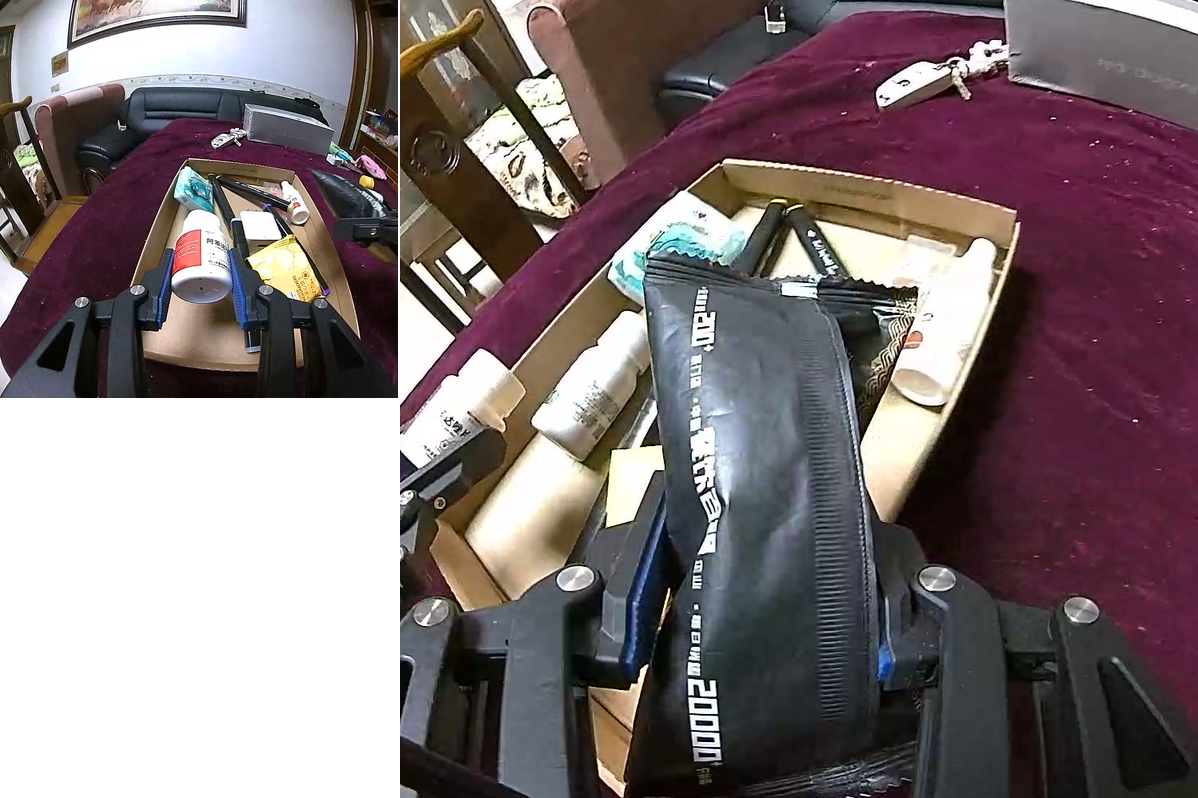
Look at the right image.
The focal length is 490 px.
**Are the camera and point (x=876, y=574) separated by more than 20 centimeters?**
no

**Which object has the greater depth, point (x=874, y=631) or point (x=514, y=528)?**
point (x=514, y=528)

**Estimate the real-world distance between point (x=445, y=563) and point (x=514, y=528).**
4.9 centimeters

**Point (x=731, y=375) is how far from the camera?**
9.5 centimeters

**i need the depth for point (x=1034, y=63)**
33.4 centimeters

**How far is point (x=445, y=563) from where the picture was taken?**
17.9 centimeters

**How far into the scene is point (x=1091, y=225), counting from the camera?**
25.9 centimeters

**How far is point (x=874, y=631) to point (x=1034, y=63)?**
47.2 centimeters

